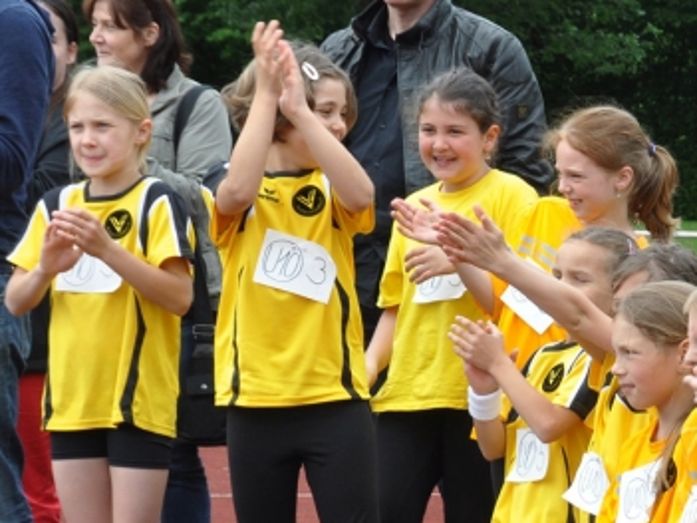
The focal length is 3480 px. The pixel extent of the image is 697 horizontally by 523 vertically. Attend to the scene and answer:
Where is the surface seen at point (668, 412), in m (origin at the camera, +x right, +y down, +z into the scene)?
(0.74, 0.35, 8.07)

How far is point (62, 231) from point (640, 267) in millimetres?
1468

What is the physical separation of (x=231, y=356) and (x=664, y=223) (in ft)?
5.13

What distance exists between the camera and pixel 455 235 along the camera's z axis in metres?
8.50

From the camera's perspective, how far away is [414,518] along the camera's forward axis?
31.8 ft

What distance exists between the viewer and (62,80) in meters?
11.7

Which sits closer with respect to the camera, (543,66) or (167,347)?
(167,347)

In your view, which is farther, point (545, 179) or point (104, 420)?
point (545, 179)

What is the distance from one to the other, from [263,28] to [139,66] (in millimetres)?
2680

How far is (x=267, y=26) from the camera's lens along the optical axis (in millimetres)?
9062

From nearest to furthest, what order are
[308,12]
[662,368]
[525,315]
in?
1. [662,368]
2. [525,315]
3. [308,12]

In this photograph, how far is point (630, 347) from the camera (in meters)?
7.92

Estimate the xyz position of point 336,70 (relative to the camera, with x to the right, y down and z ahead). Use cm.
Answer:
(-3, -52, 959)

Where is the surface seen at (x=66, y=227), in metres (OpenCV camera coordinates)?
(-0.72, -0.09, 8.86)

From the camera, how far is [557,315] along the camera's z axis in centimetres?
860

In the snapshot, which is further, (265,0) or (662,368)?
(265,0)

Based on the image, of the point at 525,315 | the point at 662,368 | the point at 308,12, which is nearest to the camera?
the point at 662,368

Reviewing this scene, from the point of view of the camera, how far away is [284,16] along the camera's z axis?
57226 mm

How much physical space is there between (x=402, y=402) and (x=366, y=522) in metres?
0.73

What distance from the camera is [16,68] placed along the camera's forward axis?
30.8ft

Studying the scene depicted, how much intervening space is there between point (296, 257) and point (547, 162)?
2054 mm

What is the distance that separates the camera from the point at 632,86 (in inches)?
2430

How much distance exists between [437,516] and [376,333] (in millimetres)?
7411
